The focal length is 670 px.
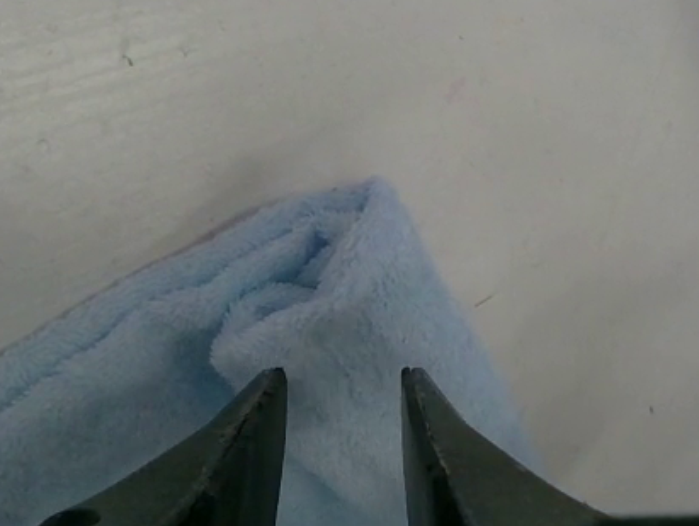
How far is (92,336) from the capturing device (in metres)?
0.183

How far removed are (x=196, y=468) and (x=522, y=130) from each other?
21.8 cm

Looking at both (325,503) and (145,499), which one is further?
(325,503)

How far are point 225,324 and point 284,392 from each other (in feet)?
0.165

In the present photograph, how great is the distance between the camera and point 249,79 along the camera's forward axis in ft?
0.667

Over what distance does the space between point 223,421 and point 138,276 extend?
0.090 meters

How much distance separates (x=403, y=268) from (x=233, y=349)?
0.054 metres

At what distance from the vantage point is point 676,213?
1.108ft

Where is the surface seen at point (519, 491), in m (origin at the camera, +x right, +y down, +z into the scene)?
(0.021, 0.028, 0.080)

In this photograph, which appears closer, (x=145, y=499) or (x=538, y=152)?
(x=145, y=499)

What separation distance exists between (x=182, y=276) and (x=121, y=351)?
0.027 meters

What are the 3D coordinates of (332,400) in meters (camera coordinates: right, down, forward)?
(-0.005, 0.040, 0.192)

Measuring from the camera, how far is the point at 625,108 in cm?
30.6

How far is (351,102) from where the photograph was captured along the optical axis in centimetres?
22.4

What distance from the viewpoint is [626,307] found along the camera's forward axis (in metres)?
0.320

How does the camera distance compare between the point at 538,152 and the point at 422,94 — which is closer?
the point at 422,94

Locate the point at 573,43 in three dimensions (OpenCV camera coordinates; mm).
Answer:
(98, -96, 283)

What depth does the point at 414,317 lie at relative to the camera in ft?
0.646

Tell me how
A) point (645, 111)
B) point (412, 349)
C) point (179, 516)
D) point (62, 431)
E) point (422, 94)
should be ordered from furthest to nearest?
point (645, 111) > point (422, 94) > point (412, 349) > point (62, 431) > point (179, 516)

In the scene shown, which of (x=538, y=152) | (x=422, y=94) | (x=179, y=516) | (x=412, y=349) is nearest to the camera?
(x=179, y=516)

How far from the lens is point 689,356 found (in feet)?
1.170

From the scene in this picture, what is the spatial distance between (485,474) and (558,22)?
0.241 meters

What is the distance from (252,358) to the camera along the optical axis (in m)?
0.183
